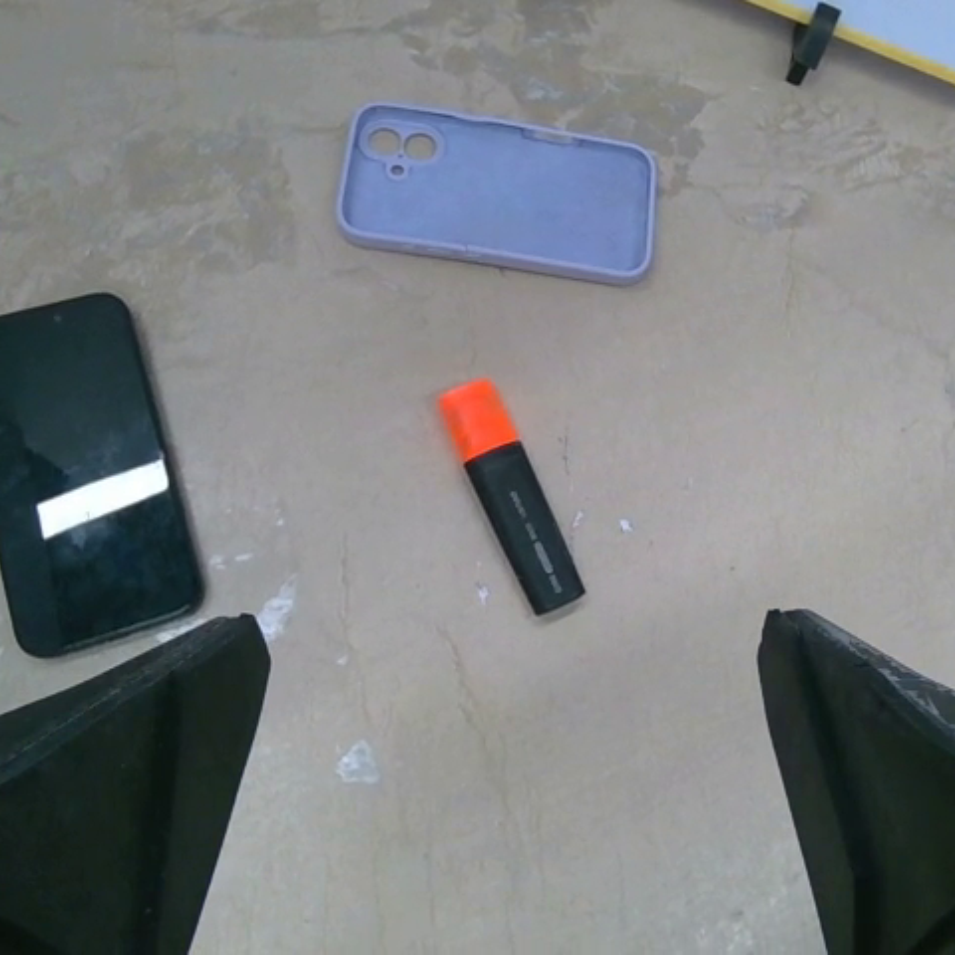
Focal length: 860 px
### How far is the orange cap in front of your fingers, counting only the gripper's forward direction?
Approximately 18.9 centimetres.

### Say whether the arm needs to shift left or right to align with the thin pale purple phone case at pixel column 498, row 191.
Easy: left.

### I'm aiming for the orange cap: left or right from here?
Should be left.

